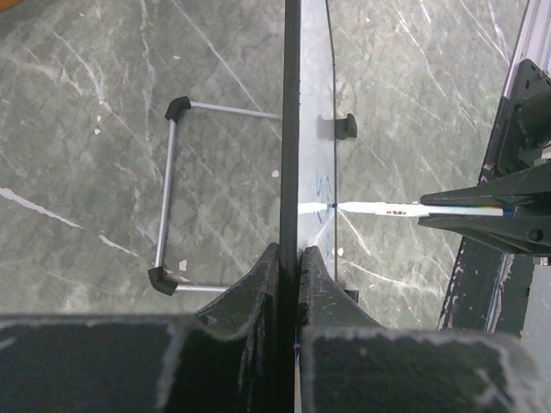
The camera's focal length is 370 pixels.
[request] Please determine how far apart pixel <120, 108> and the marker at <377, 207> are.
[reply] 216 mm.
[request] I'd like the distance from the camera to the marker at <377, 207>.
[reply] 276 mm.
[request] If I drew a straight line from pixel <365, 176> to pixel <436, 196>, how long would it be?
[reply] 114 mm.
[request] Is it pixel <423, 155> or pixel <35, 181> that's closer to the camera?
[reply] Pixel <35, 181>.
[request] Quick one: depth of pixel <120, 108>?
[reply] 304 mm.
